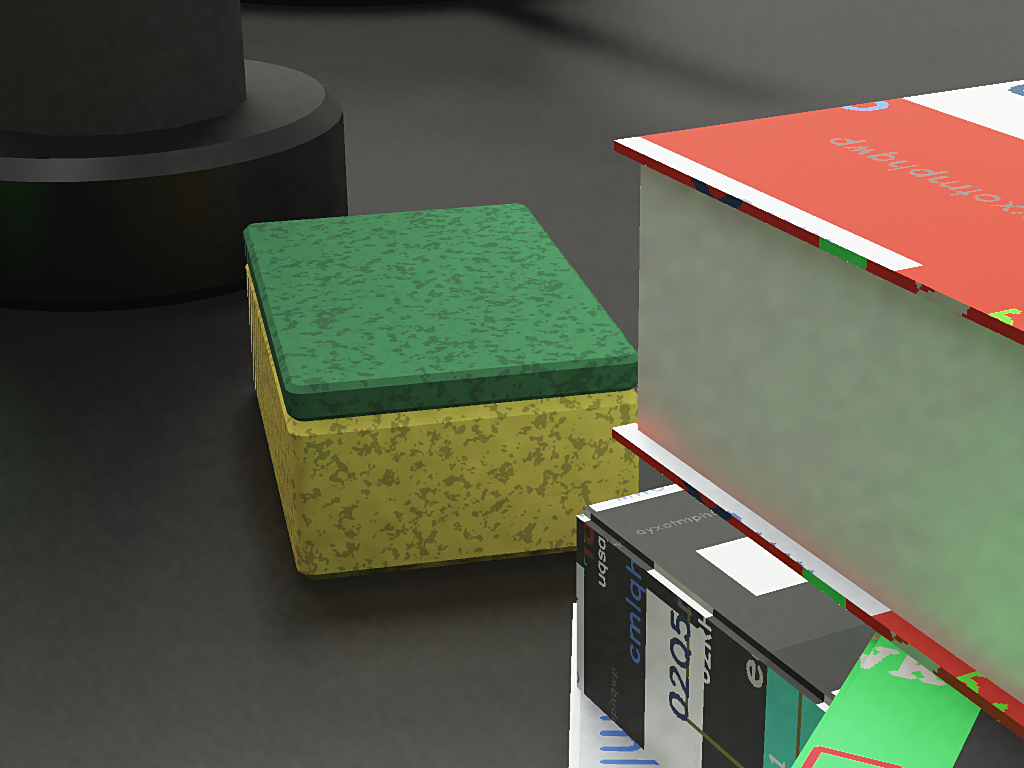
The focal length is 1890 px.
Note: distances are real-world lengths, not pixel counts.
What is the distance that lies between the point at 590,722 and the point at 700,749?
0.075 feet

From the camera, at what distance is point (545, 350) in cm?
29.9

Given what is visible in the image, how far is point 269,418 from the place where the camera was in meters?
0.34

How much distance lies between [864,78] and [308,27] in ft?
0.69

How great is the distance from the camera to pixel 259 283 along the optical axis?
0.33 meters

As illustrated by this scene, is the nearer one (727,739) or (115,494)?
(727,739)

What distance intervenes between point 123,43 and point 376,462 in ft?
0.54

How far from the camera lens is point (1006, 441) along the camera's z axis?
0.441 feet

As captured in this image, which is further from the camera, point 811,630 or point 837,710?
point 811,630

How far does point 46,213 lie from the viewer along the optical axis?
1.332 feet

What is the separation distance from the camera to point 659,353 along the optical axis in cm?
17.8

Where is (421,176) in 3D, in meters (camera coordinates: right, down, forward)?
(-0.025, -0.057, 0.515)

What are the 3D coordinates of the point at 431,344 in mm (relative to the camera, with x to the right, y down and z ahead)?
(-13, -6, 302)

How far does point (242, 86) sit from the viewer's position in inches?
17.66

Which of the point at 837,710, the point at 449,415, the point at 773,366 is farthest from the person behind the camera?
the point at 449,415

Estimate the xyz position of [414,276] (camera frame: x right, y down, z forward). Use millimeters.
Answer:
(-17, -19, 333)

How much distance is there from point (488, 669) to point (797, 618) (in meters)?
0.07

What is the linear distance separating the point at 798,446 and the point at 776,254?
1.6 centimetres

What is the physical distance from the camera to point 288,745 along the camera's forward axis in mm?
257

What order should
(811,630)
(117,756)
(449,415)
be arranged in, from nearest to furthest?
(811,630) → (117,756) → (449,415)

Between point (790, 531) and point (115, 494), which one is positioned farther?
point (115, 494)

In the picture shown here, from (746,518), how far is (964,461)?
3.1 cm

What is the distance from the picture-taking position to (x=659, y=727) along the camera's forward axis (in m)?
0.23
